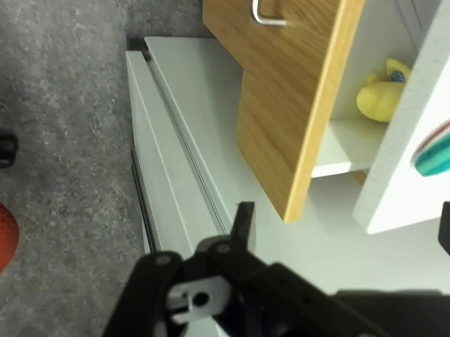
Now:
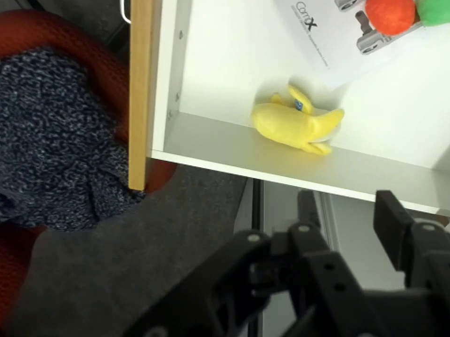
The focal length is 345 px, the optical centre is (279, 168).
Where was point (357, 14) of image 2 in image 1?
out of view
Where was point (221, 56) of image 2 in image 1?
out of view
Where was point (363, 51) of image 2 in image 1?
out of view
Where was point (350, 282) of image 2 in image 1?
on the gripper
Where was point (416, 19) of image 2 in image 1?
out of view
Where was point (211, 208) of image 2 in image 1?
[115, 258]
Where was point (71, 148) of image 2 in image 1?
out of view
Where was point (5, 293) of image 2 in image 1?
out of view
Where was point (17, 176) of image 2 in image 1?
out of view
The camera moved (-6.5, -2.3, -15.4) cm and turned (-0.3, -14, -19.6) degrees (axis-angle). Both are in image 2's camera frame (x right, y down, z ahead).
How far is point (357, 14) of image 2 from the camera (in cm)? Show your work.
Same point in image 1: out of view, so can't triangulate
Depth ≈ 40.1 cm
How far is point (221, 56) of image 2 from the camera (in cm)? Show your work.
Same point in image 1: out of view, so can't triangulate
Depth ≈ 43.4 cm
